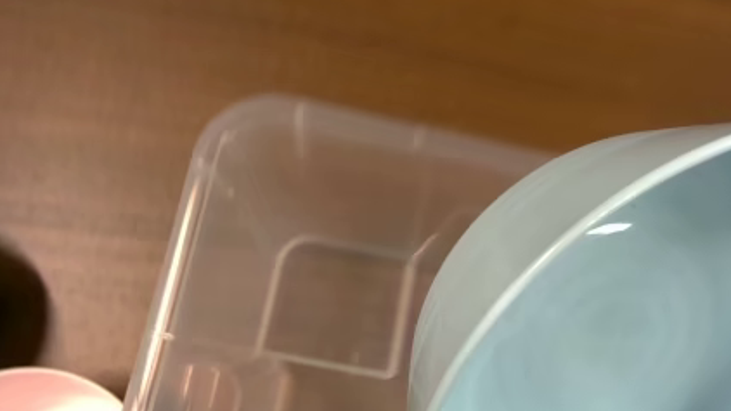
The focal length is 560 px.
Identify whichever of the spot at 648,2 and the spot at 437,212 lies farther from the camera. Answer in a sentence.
The spot at 648,2 is further.

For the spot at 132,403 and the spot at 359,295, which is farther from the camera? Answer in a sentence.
The spot at 359,295 sits farther back.

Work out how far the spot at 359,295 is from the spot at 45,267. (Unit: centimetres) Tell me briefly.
~17.0 centimeters

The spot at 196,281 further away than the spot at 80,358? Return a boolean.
False

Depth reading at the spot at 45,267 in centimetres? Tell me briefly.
Estimated at 31.7 centimeters.

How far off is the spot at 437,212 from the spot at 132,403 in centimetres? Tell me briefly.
Somewhere around 14.3 centimeters.

